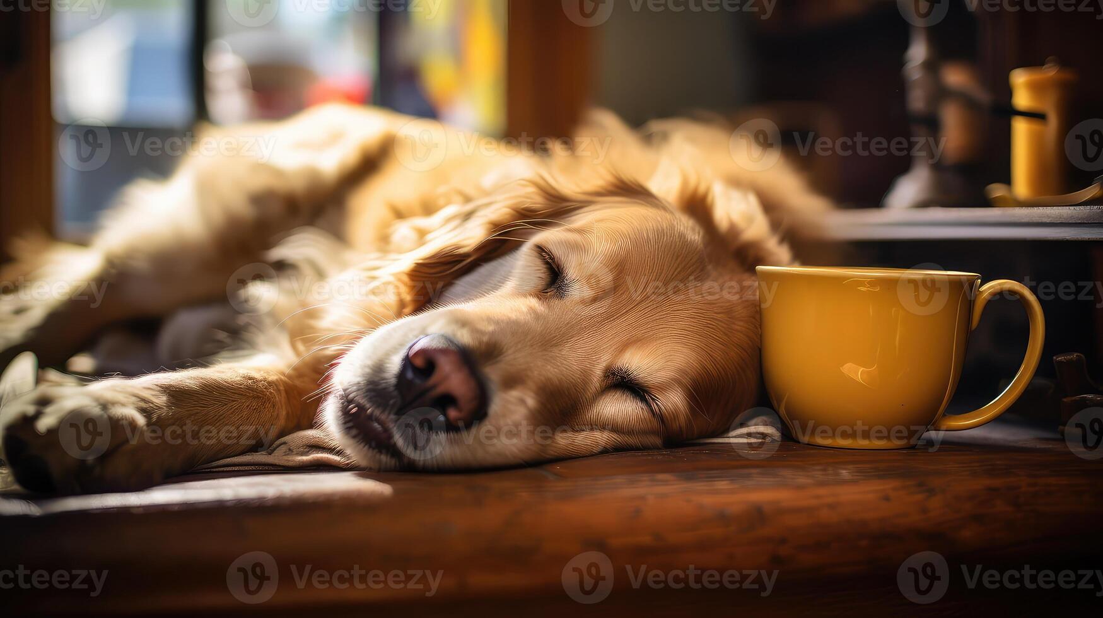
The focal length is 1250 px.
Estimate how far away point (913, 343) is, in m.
0.551
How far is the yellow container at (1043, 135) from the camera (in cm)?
67.6
